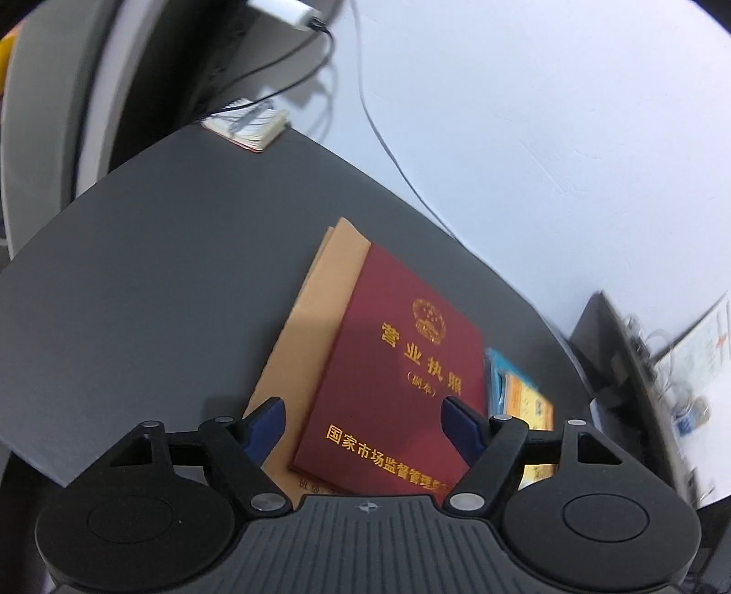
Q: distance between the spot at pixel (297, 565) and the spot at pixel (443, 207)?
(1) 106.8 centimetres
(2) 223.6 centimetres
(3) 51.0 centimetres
3
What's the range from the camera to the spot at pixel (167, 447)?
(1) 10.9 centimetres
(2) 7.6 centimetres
2
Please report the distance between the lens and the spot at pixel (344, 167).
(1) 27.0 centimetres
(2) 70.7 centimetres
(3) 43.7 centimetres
3
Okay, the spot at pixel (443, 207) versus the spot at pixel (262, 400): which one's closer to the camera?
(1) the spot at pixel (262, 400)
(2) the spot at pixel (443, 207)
1
